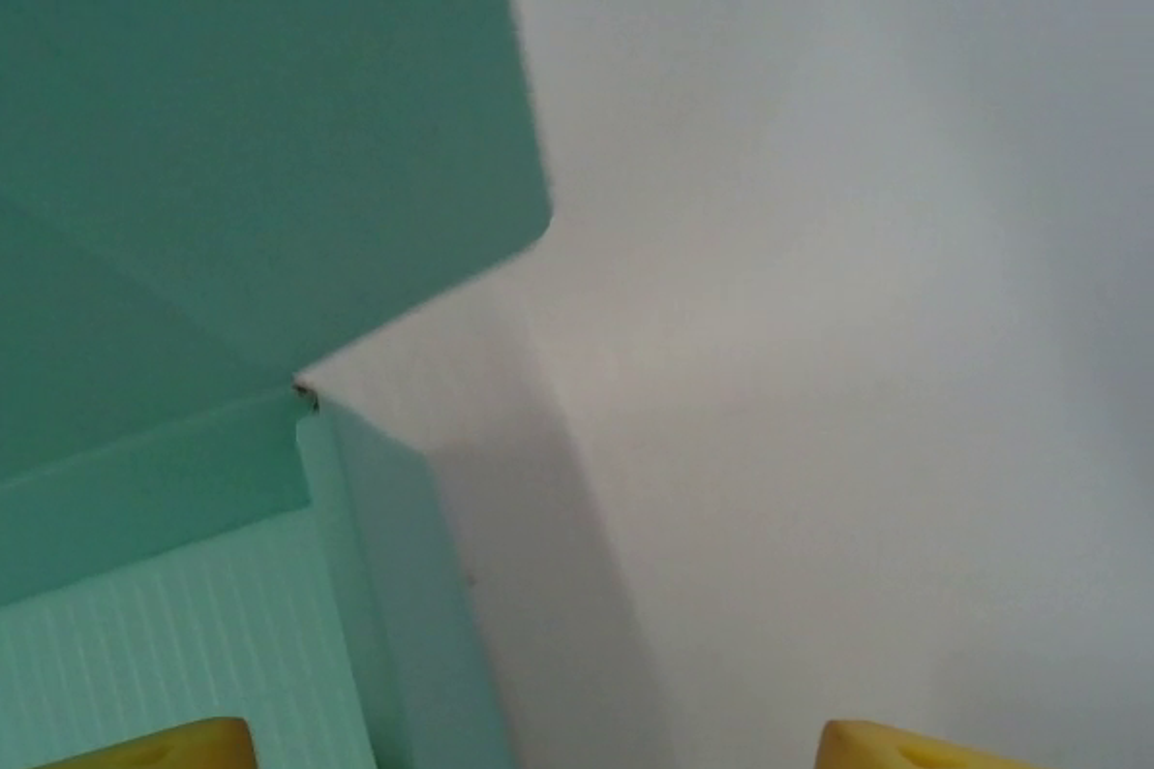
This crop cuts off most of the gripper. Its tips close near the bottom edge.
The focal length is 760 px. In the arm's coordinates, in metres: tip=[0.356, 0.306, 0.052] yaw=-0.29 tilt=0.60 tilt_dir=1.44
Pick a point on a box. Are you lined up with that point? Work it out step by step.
Box: pixel (122, 512)
Where the gripper would land if it went straight down: (566, 704)
Gap right in the picture ~ -0.066 m
Gap up in the picture ~ 0.032 m
Picture right, in the arm's axes = (cos(yaw), sin(yaw)) = (cos(-0.29), sin(-0.29)) = (0.958, -0.286)
Picture up, in the arm's axes = (-sin(yaw), cos(yaw)) = (0.286, 0.958)
Move = gap right * picture right + gap up * picture up = -0.066 * (0.958, -0.286) + 0.032 * (0.286, 0.958) = (-0.054, 0.050) m
New position = tip + move = (0.356, 0.306) + (-0.054, 0.050) = (0.302, 0.356) m
Distance to move = sqrt((-0.054)**2 + 0.050**2) = 0.074 m
Lined up (within 0.02 m)? 0.074 >= 0.02, so no
